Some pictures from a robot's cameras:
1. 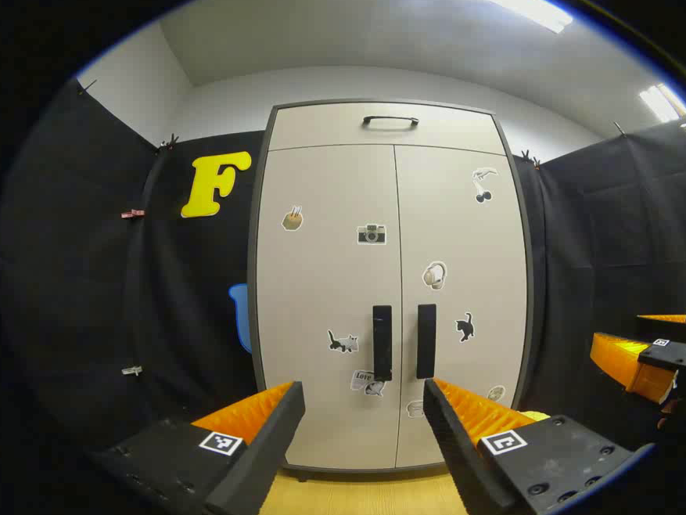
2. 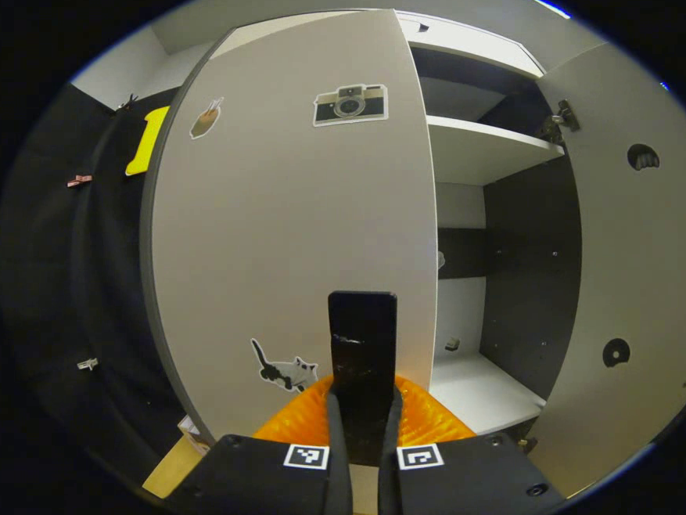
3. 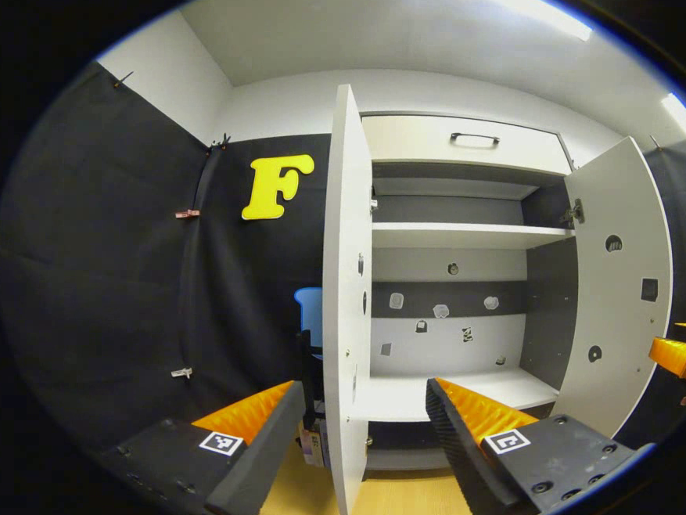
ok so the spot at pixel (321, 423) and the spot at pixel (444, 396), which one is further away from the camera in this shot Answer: spot at pixel (321, 423)
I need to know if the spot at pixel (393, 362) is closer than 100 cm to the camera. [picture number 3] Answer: Yes.
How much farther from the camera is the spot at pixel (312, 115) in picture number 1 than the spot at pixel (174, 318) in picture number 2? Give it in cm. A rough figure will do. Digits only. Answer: 27
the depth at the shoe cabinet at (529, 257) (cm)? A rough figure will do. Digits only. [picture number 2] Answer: 34
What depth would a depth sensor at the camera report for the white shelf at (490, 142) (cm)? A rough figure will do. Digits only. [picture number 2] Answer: 26
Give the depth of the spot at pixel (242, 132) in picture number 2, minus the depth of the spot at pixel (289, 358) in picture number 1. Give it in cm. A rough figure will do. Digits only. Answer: -23
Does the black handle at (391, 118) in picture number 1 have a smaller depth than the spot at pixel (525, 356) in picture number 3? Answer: Yes.
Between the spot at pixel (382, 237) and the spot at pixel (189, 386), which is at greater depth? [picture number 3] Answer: spot at pixel (189, 386)
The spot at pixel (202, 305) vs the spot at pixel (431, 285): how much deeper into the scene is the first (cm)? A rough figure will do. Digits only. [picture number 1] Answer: 41
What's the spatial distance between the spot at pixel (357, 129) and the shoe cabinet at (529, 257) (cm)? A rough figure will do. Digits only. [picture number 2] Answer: 37
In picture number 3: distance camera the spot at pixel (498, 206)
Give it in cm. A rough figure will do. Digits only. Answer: 69
